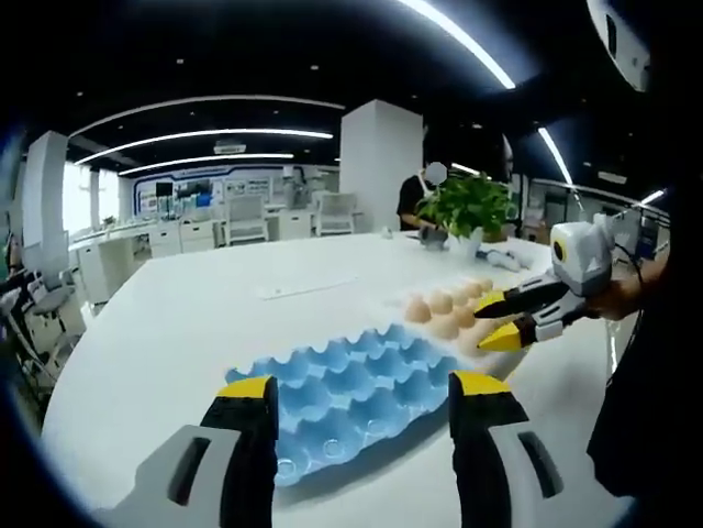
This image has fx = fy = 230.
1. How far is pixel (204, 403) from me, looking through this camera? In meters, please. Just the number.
0.187
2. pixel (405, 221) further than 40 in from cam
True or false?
True
